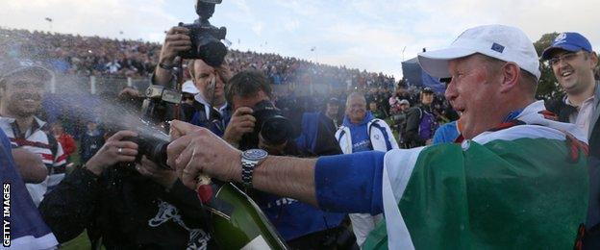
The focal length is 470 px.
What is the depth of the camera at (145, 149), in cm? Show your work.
Opposite edges: (122, 139), (167, 154)
True size: about 20.7 cm
Apparent size = sqrt((167 - 122)^2 + (154 - 139)^2) = 47 px
Distance from the camera = focal length * true size / apparent size = 470 * 20.7 / 47 = 207.0 cm
